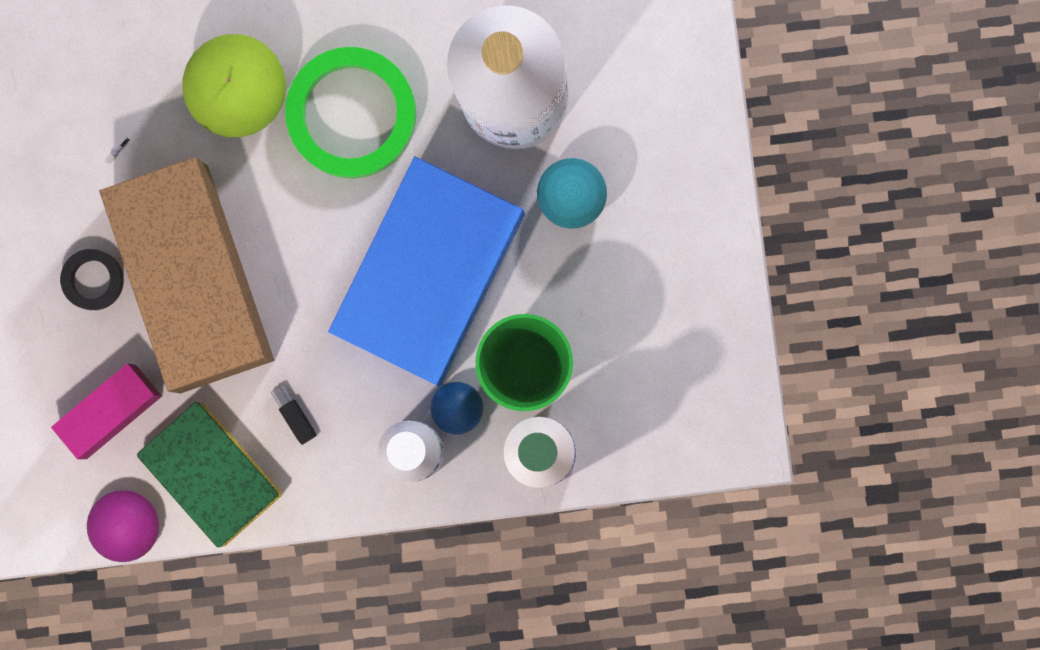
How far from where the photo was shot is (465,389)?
111.58 inches

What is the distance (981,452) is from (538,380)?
74.1cm

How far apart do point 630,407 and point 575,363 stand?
5.7 centimetres

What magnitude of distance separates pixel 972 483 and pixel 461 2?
86.4 centimetres

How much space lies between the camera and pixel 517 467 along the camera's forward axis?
2728mm

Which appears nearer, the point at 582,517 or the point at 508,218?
the point at 508,218

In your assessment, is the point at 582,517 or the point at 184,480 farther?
the point at 582,517

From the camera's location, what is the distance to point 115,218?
279.7 cm

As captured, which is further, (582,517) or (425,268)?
(582,517)

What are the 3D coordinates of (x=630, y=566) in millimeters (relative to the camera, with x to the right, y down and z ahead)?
(108, 237, 3463)

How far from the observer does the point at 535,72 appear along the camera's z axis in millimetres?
2609

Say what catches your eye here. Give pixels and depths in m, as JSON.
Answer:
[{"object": "block", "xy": [106, 411], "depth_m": 2.823}, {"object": "ball", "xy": [457, 408], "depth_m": 2.826}]

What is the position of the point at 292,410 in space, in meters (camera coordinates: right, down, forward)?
(-0.184, 0.069, 2.858)

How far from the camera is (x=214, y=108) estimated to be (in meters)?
2.813

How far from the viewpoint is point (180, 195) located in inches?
110.10

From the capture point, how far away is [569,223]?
283.0 centimetres

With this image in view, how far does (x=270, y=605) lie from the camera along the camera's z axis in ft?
11.389

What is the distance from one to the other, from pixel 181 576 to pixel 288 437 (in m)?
0.640
